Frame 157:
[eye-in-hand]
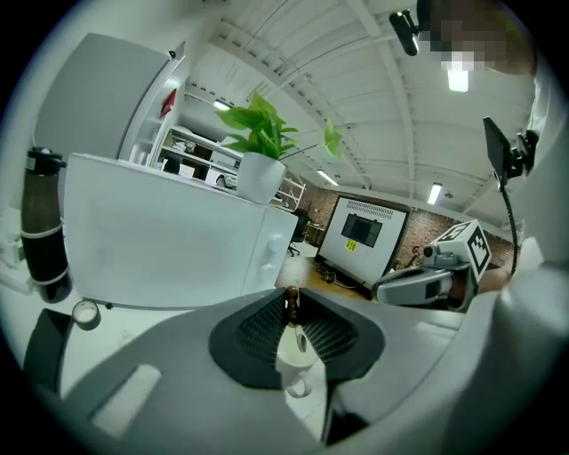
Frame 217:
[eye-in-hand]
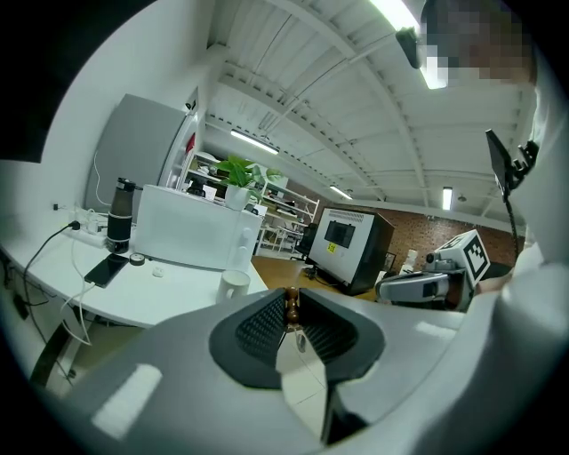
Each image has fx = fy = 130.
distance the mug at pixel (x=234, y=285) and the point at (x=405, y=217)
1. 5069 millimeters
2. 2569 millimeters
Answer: 1
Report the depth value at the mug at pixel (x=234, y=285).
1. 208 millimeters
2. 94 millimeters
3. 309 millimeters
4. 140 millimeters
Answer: 3
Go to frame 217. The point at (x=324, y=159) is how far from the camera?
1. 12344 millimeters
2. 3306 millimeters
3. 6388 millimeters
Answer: 2
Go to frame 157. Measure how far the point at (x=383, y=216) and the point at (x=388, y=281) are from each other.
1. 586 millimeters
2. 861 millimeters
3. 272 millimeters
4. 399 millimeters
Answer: 1
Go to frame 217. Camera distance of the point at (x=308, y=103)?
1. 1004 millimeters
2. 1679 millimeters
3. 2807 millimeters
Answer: 2
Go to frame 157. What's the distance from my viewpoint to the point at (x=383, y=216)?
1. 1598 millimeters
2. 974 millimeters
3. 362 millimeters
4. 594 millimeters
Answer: 4
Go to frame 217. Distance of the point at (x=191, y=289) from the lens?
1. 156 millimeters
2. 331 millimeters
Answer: 2
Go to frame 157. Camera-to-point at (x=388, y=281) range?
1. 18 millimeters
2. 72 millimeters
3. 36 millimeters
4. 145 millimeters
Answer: 4
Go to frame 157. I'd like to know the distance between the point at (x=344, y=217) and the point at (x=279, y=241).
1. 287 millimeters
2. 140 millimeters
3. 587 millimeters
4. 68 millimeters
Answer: 3
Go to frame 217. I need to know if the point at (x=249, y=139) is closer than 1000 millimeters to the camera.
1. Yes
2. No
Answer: 2
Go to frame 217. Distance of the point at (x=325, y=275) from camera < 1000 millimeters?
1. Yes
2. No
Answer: 1
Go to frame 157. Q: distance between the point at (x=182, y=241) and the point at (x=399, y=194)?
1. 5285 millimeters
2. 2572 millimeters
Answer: 1
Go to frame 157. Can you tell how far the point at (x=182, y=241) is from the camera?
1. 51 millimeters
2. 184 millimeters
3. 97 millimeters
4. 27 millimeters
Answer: 2
